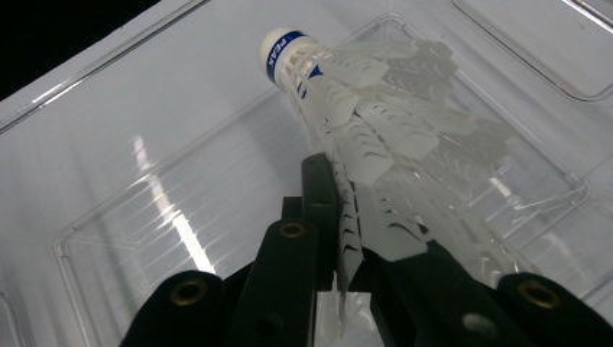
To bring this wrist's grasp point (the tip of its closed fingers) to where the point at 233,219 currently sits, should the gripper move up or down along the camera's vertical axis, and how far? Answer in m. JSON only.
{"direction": "down", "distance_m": 0.019}

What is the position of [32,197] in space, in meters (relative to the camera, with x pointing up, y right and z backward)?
(-0.016, -0.178, -0.203)

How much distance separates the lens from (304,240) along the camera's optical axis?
6.9 cm

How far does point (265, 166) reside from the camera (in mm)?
184

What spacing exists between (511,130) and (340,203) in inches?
5.28

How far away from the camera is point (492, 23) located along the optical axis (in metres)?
0.19

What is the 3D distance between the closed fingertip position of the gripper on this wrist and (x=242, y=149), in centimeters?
9.4

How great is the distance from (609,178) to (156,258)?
239 mm

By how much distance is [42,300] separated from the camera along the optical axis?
180mm

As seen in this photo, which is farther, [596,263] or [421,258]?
[596,263]

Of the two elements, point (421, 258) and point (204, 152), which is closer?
point (421, 258)

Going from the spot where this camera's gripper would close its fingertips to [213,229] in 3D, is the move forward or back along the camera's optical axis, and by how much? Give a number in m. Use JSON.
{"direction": "forward", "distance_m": 0.064}

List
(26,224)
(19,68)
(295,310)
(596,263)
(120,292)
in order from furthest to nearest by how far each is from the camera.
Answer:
1. (19,68)
2. (26,224)
3. (120,292)
4. (596,263)
5. (295,310)

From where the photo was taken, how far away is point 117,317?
0.555 ft

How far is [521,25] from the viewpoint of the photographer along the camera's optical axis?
18.9cm

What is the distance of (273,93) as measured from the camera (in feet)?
0.66

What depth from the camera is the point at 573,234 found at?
0.15 meters

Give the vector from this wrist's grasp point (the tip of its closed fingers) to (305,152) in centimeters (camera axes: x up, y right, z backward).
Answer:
(1.9, -0.9, -7.1)

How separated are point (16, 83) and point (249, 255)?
0.23 metres

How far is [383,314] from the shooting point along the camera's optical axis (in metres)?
0.07

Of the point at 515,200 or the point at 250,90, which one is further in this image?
the point at 250,90

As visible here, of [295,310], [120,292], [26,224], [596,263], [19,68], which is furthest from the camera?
[19,68]

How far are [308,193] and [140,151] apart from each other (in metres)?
0.16

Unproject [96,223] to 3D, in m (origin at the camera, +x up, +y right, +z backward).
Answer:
(-0.030, -0.128, -0.190)

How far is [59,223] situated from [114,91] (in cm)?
9.4

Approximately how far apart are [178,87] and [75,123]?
3.03 inches

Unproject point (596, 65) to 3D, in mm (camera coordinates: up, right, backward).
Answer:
(60, 161, -174)
